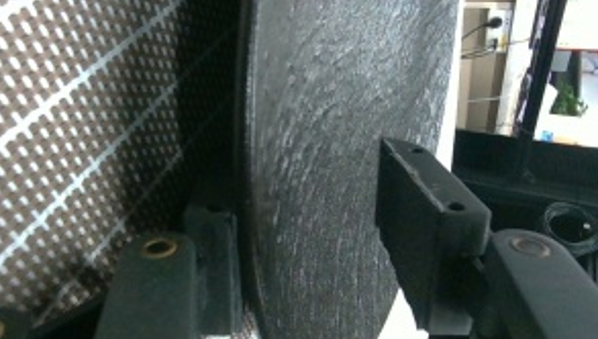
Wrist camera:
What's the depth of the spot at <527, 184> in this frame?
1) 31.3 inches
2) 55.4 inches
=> 2
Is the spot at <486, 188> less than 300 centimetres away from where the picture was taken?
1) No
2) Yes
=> 2
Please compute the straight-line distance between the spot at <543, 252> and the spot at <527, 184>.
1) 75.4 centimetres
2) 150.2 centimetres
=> 2
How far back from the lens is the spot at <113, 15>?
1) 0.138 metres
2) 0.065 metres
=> 2
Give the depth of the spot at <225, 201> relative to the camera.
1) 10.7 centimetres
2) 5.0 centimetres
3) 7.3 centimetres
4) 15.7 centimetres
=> 3
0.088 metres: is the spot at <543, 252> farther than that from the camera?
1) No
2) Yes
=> 1
